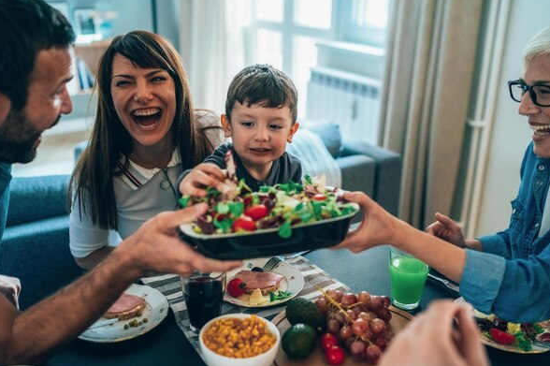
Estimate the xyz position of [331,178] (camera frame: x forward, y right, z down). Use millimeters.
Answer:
(2638, 283, -23)

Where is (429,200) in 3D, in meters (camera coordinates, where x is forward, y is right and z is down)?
(3.13, 0.92, 0.11)

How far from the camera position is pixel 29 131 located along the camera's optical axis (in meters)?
1.26

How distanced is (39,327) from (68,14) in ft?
14.7

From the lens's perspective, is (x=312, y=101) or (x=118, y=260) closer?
(x=118, y=260)

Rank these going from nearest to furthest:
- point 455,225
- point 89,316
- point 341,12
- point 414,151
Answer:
point 89,316, point 455,225, point 414,151, point 341,12

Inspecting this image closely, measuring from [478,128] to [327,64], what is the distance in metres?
1.45

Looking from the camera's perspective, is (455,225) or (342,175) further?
(342,175)

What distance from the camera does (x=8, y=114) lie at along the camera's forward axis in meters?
1.21

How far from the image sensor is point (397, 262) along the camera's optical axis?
4.30 feet

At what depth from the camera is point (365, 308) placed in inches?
47.8

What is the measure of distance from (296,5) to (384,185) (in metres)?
2.05

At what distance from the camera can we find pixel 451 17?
2769mm

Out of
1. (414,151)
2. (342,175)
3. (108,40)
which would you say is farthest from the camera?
(108,40)

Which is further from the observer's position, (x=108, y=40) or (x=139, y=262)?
(x=108, y=40)

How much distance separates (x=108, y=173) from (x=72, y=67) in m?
0.39

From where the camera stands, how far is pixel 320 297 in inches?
52.2

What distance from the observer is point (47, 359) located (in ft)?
3.63

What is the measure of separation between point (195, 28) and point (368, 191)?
9.47ft

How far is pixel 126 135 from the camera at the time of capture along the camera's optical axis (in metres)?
1.72

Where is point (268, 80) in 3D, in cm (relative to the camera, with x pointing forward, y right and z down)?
(156, -2, -30)

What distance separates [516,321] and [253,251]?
0.62 m

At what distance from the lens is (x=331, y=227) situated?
107cm
